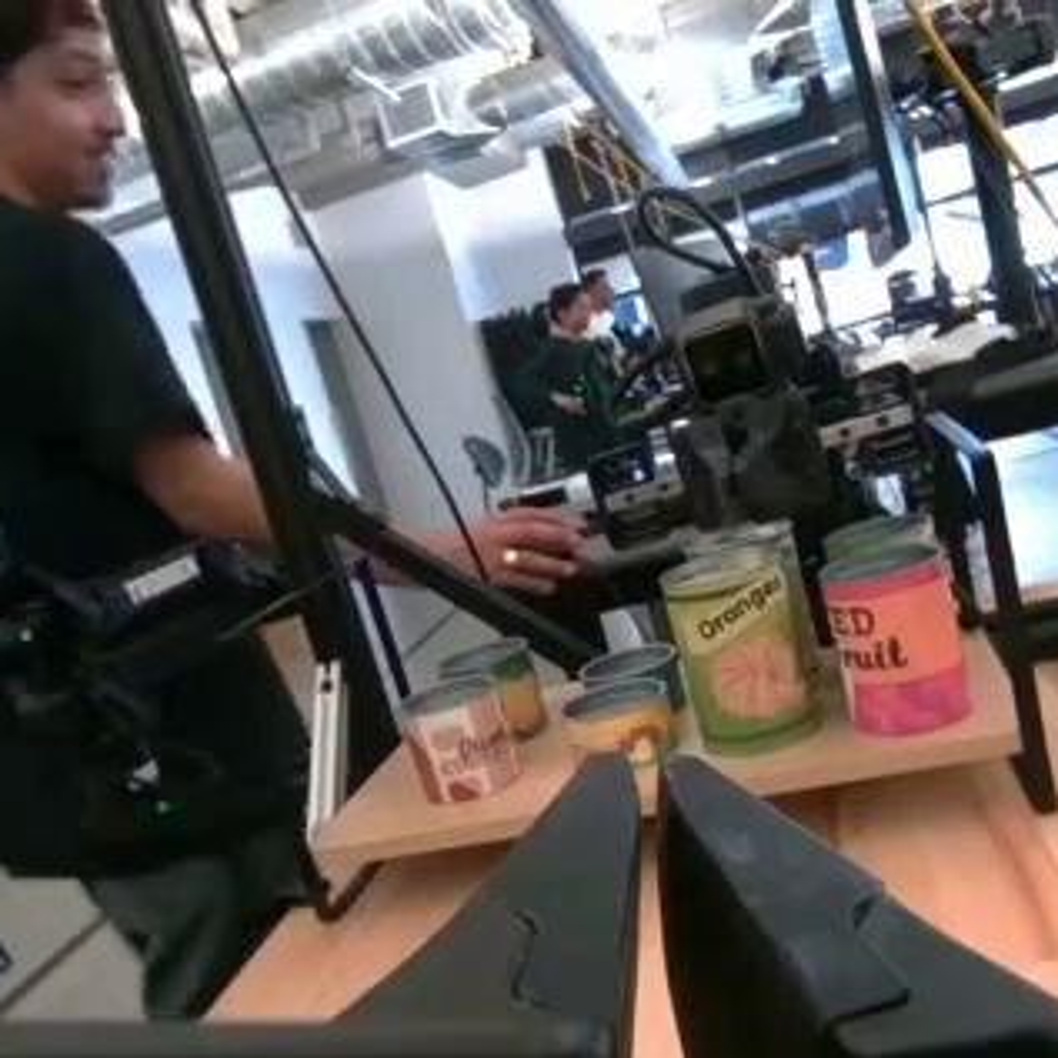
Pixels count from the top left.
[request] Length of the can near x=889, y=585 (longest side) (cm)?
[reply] 9 centimeters
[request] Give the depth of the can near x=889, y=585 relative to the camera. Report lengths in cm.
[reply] 53 centimeters
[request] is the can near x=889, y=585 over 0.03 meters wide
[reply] yep
